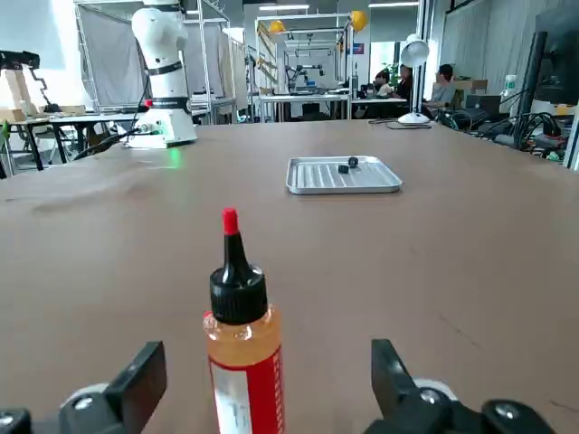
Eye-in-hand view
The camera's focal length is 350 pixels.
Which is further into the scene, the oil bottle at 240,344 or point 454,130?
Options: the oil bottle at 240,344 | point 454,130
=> point 454,130
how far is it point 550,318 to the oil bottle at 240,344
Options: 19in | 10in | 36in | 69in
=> 10in
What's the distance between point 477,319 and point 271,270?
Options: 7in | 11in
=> 7in
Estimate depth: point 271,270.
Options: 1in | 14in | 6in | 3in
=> 14in
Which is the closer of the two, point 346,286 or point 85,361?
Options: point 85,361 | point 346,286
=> point 85,361
